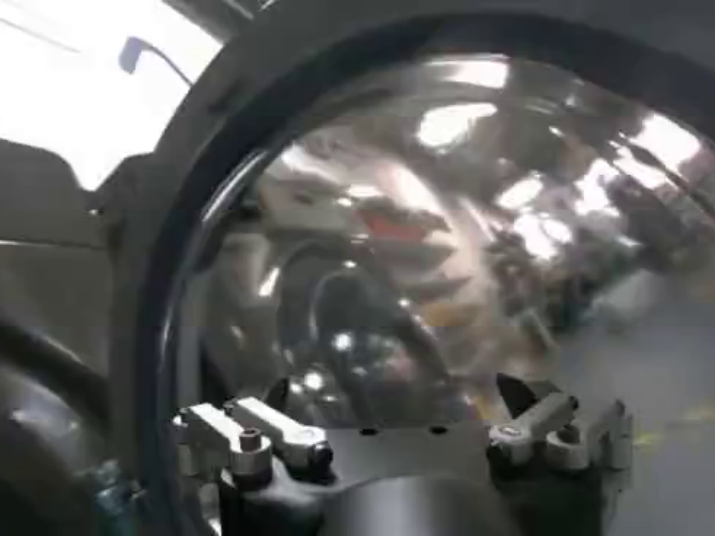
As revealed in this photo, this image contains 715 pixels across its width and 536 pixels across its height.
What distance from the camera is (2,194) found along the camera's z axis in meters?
0.488

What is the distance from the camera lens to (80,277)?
1.637 ft

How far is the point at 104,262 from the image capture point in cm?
53.7

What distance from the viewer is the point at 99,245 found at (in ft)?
1.793

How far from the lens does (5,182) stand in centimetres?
49.9
